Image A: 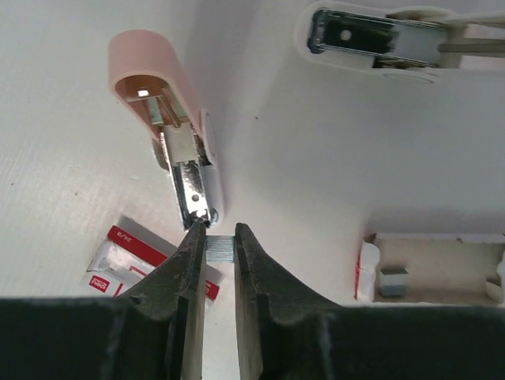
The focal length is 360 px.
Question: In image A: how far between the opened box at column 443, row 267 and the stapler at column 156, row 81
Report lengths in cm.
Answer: 17.6 centimetres.

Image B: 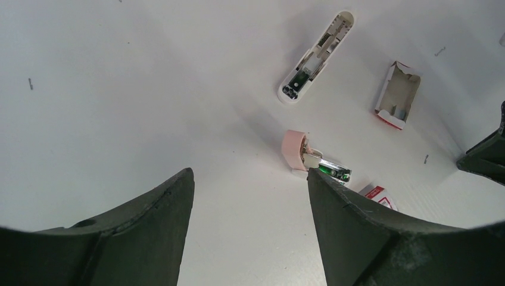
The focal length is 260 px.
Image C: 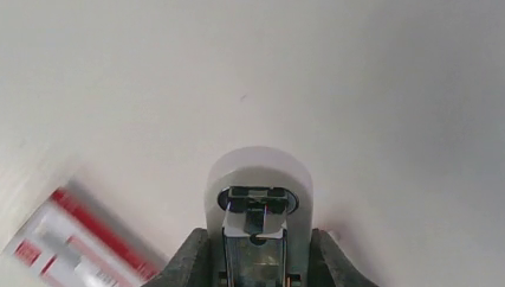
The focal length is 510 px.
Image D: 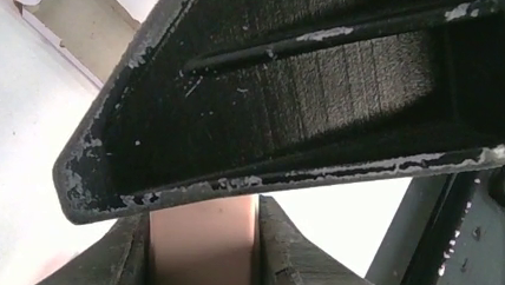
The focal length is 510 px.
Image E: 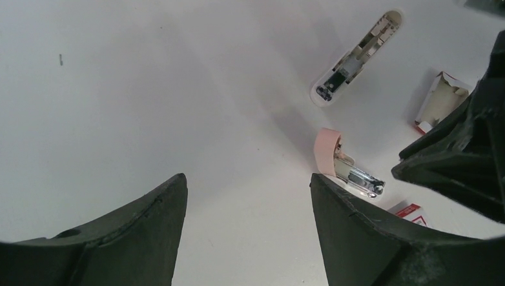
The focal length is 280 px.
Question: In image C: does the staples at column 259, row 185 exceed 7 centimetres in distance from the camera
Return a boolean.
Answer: True

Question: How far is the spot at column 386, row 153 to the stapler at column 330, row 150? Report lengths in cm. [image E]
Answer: 11.2 centimetres.

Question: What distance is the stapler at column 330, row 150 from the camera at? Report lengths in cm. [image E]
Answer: 20.7 centimetres.

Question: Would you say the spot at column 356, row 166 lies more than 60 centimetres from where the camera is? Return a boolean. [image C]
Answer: False

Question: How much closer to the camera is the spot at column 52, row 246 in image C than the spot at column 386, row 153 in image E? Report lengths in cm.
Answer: 5.3 centimetres.

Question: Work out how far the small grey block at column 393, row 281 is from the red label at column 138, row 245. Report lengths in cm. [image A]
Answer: 13.9 centimetres.

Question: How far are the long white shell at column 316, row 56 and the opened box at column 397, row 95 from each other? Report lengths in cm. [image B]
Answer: 11.6 centimetres.

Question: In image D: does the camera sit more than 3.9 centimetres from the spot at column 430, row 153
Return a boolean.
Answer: True

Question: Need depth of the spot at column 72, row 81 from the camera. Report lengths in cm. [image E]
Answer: 26.7 centimetres.

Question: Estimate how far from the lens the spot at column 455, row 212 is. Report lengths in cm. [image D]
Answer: 32.0 centimetres.

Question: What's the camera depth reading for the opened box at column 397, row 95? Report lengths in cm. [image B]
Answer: 31.0 centimetres.

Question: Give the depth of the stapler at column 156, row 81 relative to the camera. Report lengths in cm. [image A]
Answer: 11.7 centimetres.

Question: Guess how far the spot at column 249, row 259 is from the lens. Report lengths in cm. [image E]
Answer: 24.3 centimetres.

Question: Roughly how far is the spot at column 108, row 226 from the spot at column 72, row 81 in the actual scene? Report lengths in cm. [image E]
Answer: 24.2 centimetres.

